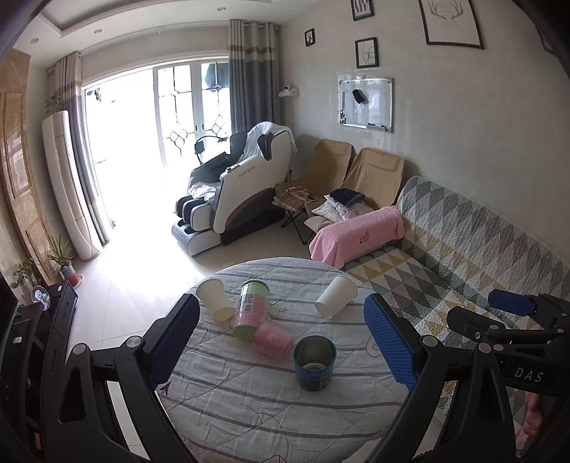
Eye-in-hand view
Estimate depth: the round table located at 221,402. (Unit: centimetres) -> Approximately 30cm.
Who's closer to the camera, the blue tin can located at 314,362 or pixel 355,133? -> The blue tin can located at 314,362.
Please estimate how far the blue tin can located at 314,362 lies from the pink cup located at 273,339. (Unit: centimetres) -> Approximately 10cm.
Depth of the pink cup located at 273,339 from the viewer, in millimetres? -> Approximately 372mm.
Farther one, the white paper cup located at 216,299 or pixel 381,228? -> Pixel 381,228.
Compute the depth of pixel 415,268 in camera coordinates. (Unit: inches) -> Approximately 43in.
